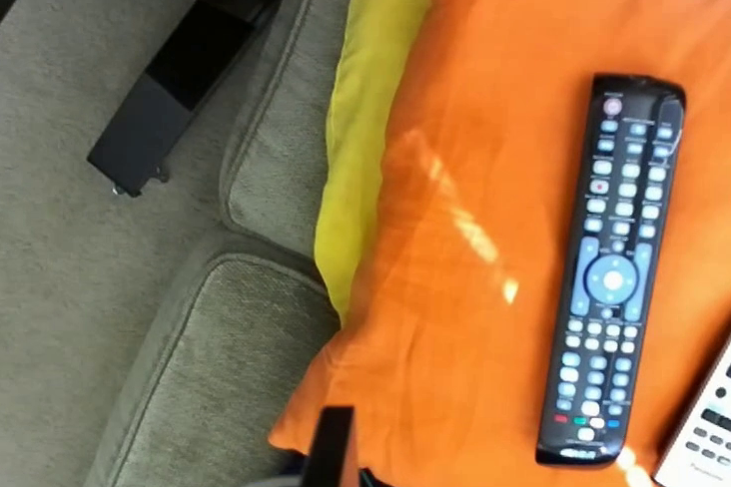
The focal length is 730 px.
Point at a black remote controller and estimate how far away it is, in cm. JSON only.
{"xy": [638, 104], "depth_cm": 35.9}
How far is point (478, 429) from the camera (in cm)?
44.3
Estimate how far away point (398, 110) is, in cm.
41.5
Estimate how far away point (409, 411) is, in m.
0.465
